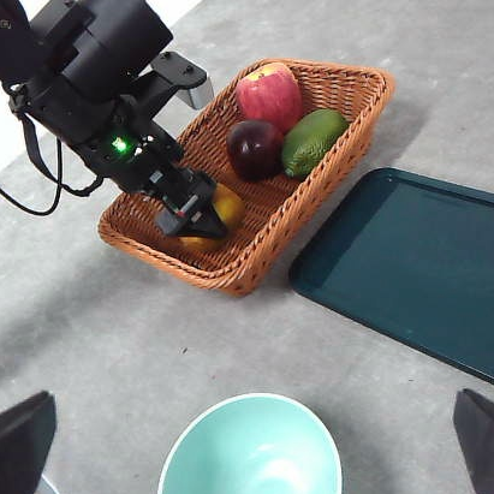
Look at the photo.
Prompt: I need the offset from my fingertips to the green fruit along my own left/right, up/down and forward/back axes.
(A) right by 5.3 cm; up by 0.8 cm; forward by 42.1 cm
(B) left by 5.3 cm; up by 0.8 cm; forward by 42.1 cm
Response: (A)

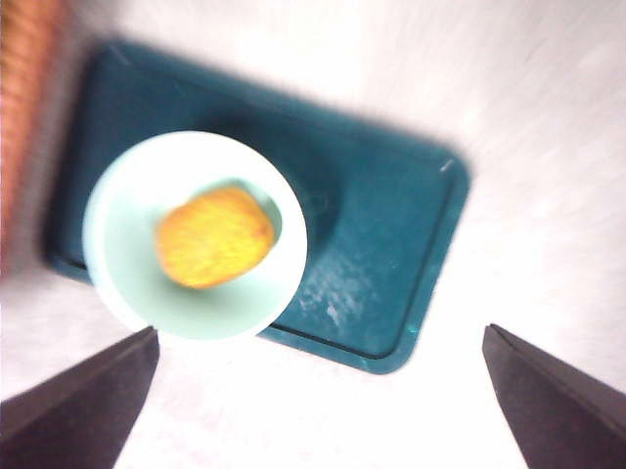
Prompt: I need the offset from my fingertips to the bowl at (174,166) along my own left/right, up/down and forward/back axes.
(A) right by 8.6 cm; up by 1.5 cm; forward by 15.0 cm
(B) left by 8.6 cm; up by 1.5 cm; forward by 15.0 cm
Response: (B)

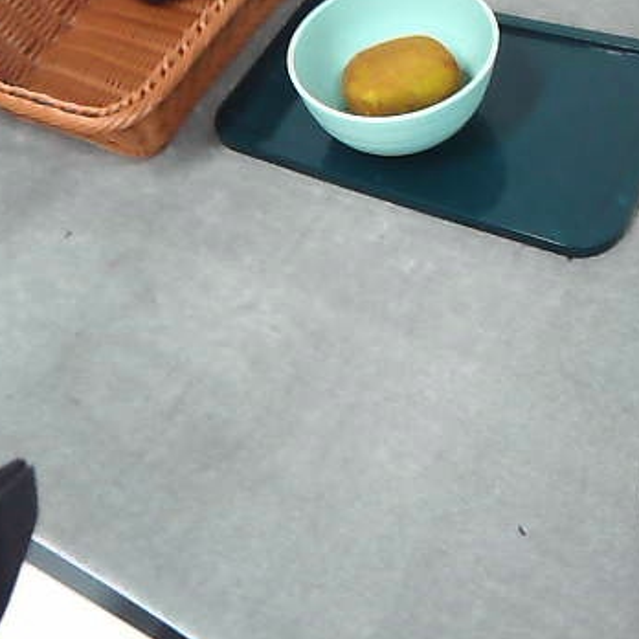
Prompt: I need the offset from my fingertips to the bowl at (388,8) along my own left/right, up/down and forward/back axes.
(A) left by 3.0 cm; down by 4.7 cm; forward by 42.9 cm
(B) left by 3.0 cm; up by 4.7 cm; forward by 42.9 cm
(C) right by 3.0 cm; down by 4.7 cm; forward by 42.9 cm
(D) right by 3.0 cm; up by 4.7 cm; forward by 42.9 cm
Response: (D)

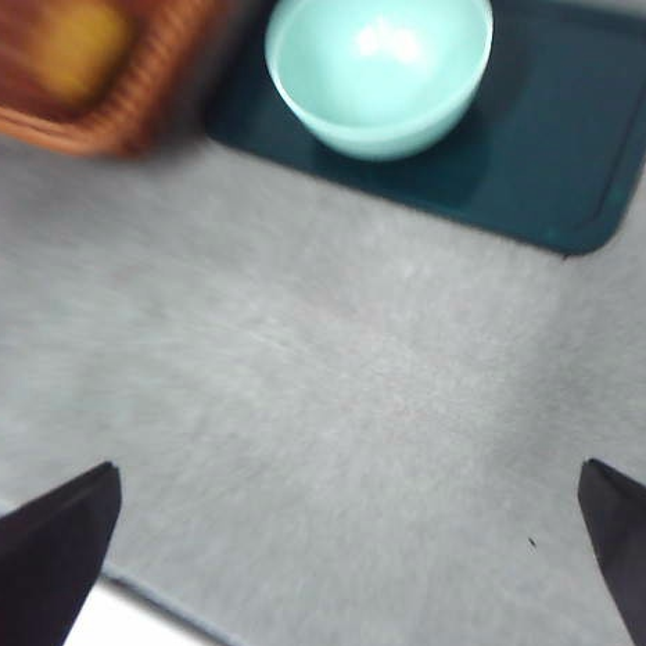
Prompt: I need the offset from my fingertips to the dark tray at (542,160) along my own left/right, up/down and forward/back axes.
(A) left by 10.9 cm; down by 3.4 cm; forward by 26.1 cm
(B) right by 10.9 cm; up by 3.4 cm; forward by 26.1 cm
(C) left by 10.9 cm; up by 3.4 cm; forward by 26.1 cm
(D) right by 10.9 cm; down by 3.4 cm; forward by 26.1 cm
Response: (B)

